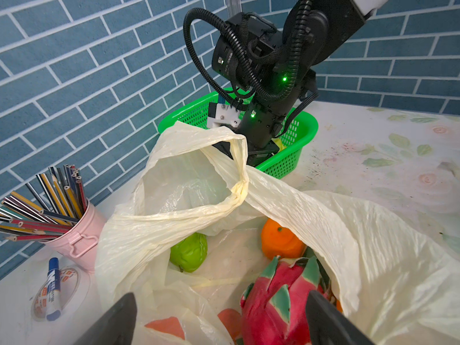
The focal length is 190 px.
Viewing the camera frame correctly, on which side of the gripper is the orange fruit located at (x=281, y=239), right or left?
right
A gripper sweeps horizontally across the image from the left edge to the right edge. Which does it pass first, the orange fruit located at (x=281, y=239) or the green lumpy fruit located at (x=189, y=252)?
the green lumpy fruit
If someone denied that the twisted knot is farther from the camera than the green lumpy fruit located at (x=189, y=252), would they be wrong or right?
right
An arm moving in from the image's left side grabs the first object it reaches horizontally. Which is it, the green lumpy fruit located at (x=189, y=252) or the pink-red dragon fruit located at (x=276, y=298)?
the green lumpy fruit
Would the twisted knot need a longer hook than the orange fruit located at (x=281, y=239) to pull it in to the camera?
no
